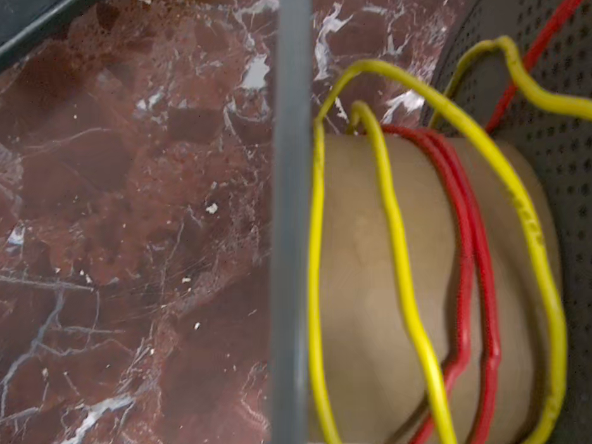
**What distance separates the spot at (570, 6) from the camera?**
0.096 meters from the camera.

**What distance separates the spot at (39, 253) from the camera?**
0.258 meters from the camera.

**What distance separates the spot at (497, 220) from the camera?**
0.103 meters from the camera.

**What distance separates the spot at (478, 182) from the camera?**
0.108 meters from the camera.

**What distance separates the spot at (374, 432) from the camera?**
0.101 meters from the camera.

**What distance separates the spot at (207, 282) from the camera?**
0.248 meters from the camera.

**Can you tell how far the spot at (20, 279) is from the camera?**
The spot at (20, 279) sits about 0.258 meters away.

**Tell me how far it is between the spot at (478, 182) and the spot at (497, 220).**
My estimate is 0.010 meters.

